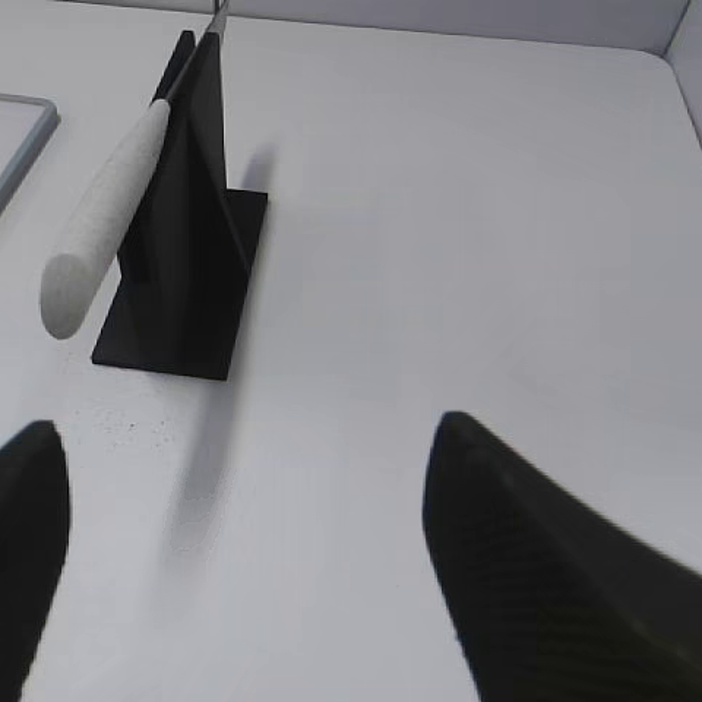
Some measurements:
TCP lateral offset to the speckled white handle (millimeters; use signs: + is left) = 54
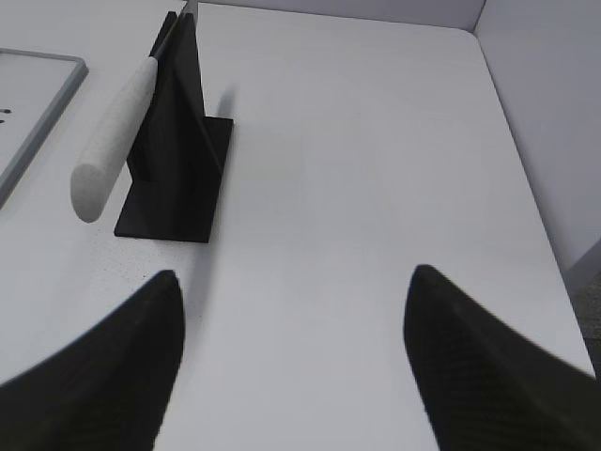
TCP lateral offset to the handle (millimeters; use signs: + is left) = 103
